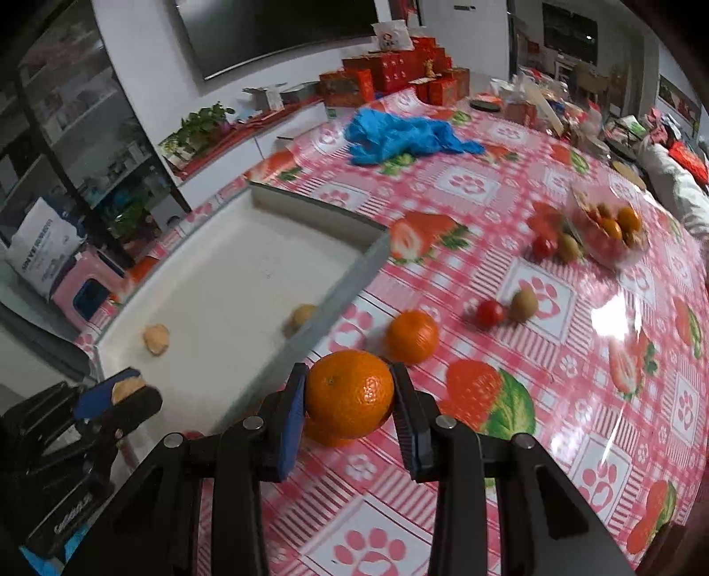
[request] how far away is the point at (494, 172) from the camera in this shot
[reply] 12.1in
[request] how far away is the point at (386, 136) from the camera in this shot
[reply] 13.6in
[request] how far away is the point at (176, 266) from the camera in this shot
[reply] 10.9in
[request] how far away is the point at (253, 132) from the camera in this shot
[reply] 52.1in
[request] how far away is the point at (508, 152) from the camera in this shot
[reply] 13.2in
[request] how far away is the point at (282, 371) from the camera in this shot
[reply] 7.2in
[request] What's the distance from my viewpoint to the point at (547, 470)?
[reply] 1.9in
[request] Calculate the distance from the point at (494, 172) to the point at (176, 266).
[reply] 17.0in
